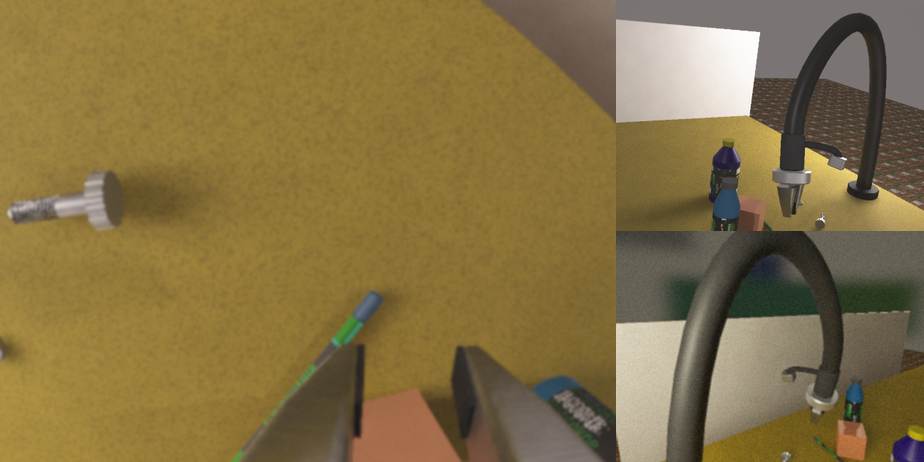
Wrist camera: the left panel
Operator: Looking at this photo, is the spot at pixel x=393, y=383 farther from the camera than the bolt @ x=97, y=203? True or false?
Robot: True.
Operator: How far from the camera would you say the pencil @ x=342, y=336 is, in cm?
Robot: 19.3 centimetres.
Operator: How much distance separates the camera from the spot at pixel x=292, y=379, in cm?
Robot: 20.3 centimetres.
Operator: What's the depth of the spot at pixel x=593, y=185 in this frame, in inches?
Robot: 7.6 inches.
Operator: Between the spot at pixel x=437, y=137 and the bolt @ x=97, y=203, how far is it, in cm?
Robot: 14.6 centimetres.
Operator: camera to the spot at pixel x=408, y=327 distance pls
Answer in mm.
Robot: 202 millimetres.
